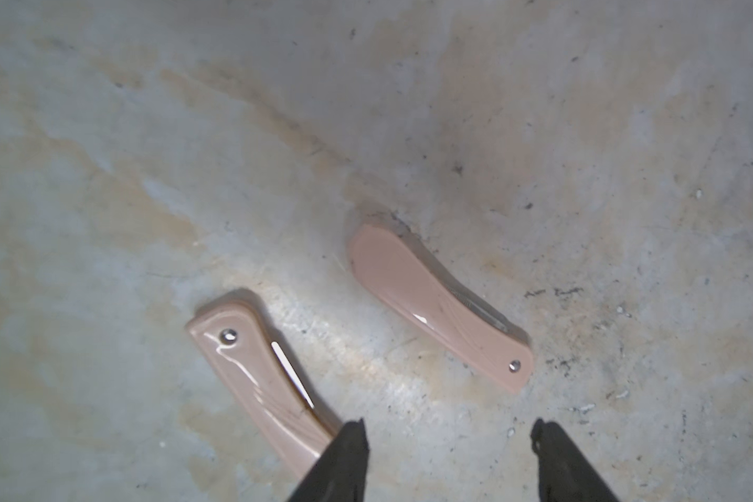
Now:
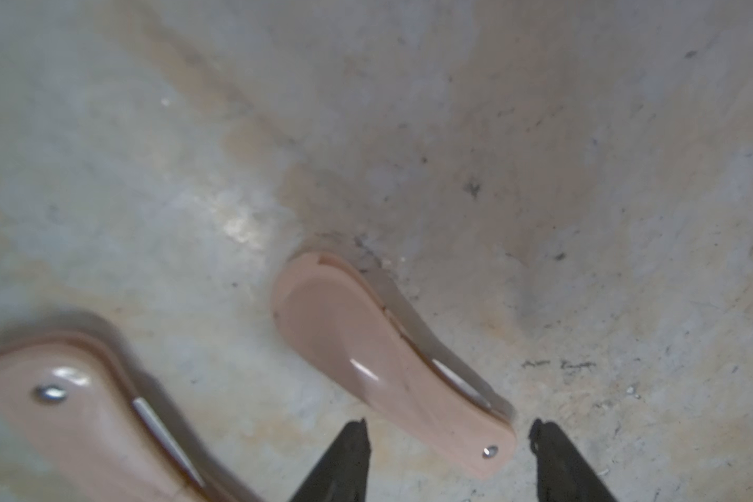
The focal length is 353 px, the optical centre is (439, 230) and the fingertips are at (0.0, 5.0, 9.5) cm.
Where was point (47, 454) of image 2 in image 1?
[228, 383]
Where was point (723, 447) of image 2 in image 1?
[730, 360]
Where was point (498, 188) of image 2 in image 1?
[474, 166]
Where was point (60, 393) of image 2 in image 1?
[233, 337]
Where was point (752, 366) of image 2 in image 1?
[721, 276]
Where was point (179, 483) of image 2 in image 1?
[302, 406]
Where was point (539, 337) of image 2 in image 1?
[531, 270]
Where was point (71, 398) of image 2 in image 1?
[239, 339]
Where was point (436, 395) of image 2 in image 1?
[463, 318]
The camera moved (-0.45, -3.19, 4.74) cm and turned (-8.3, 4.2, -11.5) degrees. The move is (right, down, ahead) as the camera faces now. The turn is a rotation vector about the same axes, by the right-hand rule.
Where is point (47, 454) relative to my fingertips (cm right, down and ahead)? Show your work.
Same point in image 1: (228, 383)
Lens distortion: small
Corrected for the turn = (228, 383) rotated by (8.3, -4.2, 11.5) degrees = (180, 285)
Parallax in y = 285 - 454 = -169 px
Pixels from centre = 285 - 230 = 55 px
Depth = (focal length * move down - pixels from centre * move ahead) / parallax = (353 * (-3.19) - 55 * 4.74) / (-169) = (-1126.07 - 260.7) / (-169) = -1386.77 / (-169) = 8.2 cm
Right of the camera ~ -9.2 cm
Down from the camera ~ 4.9 cm
From the fingertips = (right, down, depth) - fingertips = (-9.2, 4.9, 8.2) - (0.0, 5.0, 9.5) = (-9.2, -0.1, -1.3) cm
Would closing now pinch that exact spot? no
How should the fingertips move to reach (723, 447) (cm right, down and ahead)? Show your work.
Same point in image 1: (730, 360)
Lens distortion: small
Corrected for the turn = (730, 360) rotated by (8.3, -4.2, 11.5) degrees = (653, 346)
Parallax in y = 346 - 447 = -101 px
Pixels from centre = 346 - 230 = 116 px
Depth = (focal length * move down - pixels from centre * move ahead) / parallax = (353 * (-3.19) - 116 * 4.74) / (-101) = (-1126.07 - 549.84) / (-101) = -1675.91 / (-101) = 16.6 cm
Right of the camera ~ 13.4 cm
Down from the camera ~ 9.5 cm
From the fingertips = (right, down, depth) - fingertips = (13.4, 9.5, 16.6) - (0.0, 5.0, 9.5) = (13.4, 4.5, 7.1) cm
Would closing now pinch that exact spot? no
